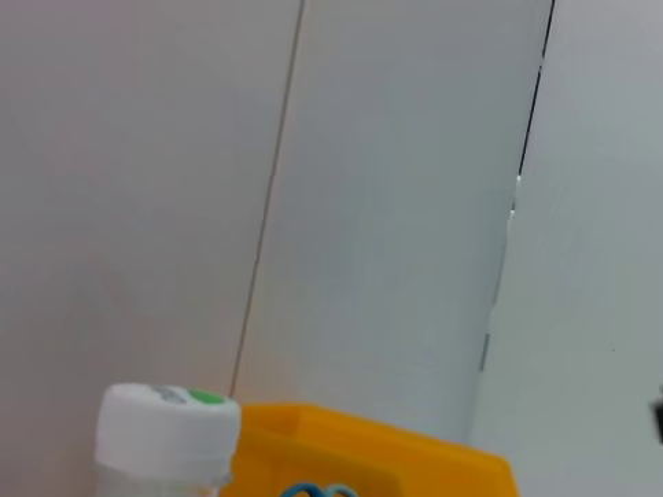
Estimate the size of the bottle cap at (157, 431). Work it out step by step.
Physical span: about 3.2 cm
Endpoints: (97, 424), (236, 441)
Apparent span = sqrt((236 - 97)^2 + (441 - 424)^2) = 140 px
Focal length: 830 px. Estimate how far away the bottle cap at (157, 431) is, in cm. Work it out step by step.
Distance from the camera = focal length * physical span / apparent span = 830 * 3.2 / 140 = 19.0 cm
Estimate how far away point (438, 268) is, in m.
0.819
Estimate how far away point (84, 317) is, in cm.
47.7
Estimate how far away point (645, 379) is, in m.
0.856
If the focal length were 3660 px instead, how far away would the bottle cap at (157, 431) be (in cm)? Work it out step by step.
Distance from the camera = focal length * physical span / apparent span = 3660 * 3.2 / 140 = 83.7 cm
